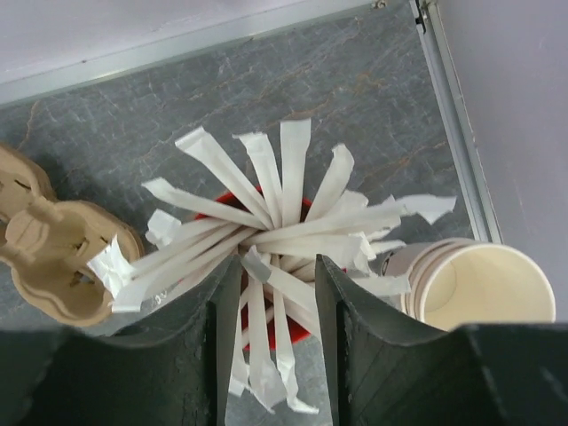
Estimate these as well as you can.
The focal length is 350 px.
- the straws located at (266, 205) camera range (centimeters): 21.2
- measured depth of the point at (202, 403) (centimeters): 7.6
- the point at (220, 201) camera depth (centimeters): 22.0
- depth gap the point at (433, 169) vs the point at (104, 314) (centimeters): 5.4
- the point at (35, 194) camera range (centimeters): 31.5
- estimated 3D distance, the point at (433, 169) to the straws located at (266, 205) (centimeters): 23.9
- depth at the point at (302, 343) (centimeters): 37.1
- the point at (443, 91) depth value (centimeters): 41.5
